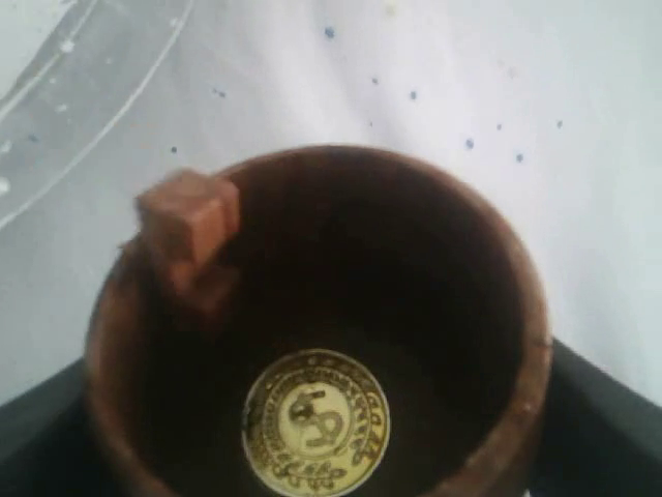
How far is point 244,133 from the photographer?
0.511 metres

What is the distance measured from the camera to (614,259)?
54.0 cm

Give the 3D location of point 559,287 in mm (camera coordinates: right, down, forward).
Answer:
(242, 64, 542)

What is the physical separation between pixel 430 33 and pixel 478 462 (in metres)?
0.497

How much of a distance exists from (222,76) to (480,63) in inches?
10.01

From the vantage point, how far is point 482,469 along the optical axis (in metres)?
0.062

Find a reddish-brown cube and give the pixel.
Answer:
[191,222]

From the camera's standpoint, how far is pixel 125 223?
1.706ft

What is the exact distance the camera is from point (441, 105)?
1.681ft

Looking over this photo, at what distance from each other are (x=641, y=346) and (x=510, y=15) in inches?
14.74

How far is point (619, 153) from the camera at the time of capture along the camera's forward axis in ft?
1.708

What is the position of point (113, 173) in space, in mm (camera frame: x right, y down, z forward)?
(-216, -53, 512)

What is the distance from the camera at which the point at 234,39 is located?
498 mm

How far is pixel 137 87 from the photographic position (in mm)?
501

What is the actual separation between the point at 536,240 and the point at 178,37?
413 mm
